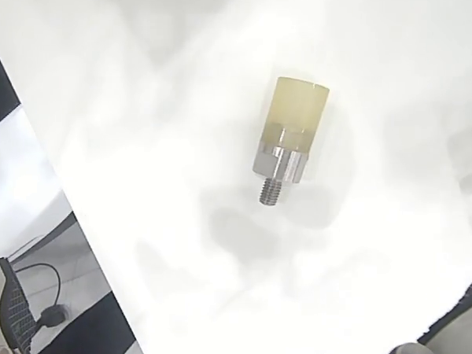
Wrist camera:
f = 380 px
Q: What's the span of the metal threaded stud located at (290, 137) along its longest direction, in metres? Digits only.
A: 0.07
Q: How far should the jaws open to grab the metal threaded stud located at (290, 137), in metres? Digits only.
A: 0.03
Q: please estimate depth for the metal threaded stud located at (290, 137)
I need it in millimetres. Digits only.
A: 186
